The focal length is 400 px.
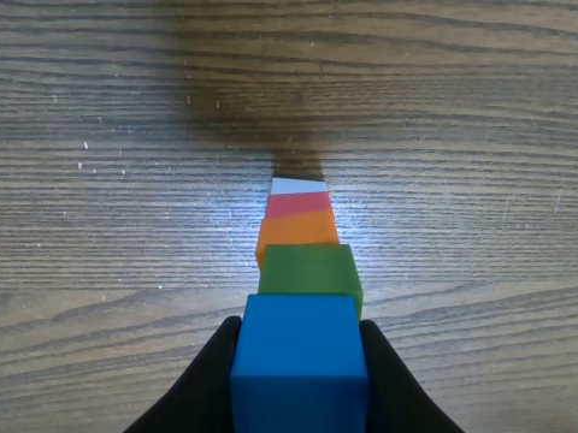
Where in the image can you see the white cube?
(298, 185)

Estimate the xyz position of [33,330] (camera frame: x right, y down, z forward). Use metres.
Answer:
(-0.146, 0.065, 0.226)

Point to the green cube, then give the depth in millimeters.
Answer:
(306,271), 102 millimeters

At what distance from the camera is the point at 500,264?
0.21 m

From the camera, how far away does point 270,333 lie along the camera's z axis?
8.1 cm

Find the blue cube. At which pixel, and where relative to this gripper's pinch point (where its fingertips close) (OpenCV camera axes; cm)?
(300, 367), offset (0.0, -0.3, -2.6)

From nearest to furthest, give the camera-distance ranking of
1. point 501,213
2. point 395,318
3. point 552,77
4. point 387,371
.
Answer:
1. point 387,371
2. point 552,77
3. point 501,213
4. point 395,318

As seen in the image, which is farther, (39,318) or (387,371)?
(39,318)

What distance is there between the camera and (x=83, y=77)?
0.18 meters

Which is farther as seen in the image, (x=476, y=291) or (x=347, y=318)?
(x=476, y=291)

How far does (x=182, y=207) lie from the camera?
199 mm

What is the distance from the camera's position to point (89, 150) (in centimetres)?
18.8

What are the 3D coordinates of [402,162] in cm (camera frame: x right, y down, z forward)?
(5.5, -2.6, 18.9)

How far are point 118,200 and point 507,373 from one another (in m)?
0.25

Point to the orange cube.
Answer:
[300, 225]

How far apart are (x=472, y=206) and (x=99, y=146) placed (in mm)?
185

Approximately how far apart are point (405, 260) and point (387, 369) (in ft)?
0.48

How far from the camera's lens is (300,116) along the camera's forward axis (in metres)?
0.18

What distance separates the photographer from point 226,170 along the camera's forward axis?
0.19 metres

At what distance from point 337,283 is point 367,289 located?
0.13 meters

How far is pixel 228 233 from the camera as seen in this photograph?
0.20m
